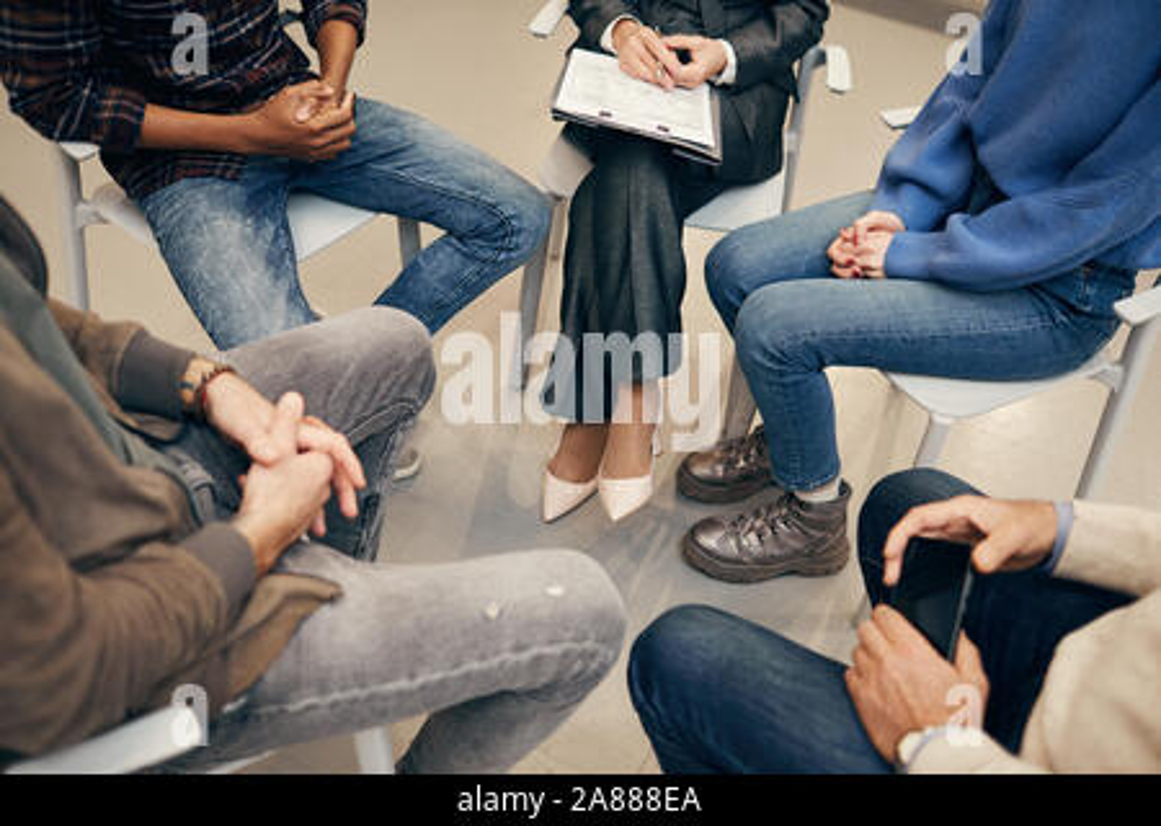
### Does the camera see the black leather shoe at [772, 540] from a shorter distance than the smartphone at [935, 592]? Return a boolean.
false

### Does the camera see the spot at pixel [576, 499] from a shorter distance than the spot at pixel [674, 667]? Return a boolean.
false

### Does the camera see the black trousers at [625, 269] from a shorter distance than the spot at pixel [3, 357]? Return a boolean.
false

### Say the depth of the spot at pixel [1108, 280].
5.7 ft

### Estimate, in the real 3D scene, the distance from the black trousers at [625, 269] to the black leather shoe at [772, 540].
1.5 ft

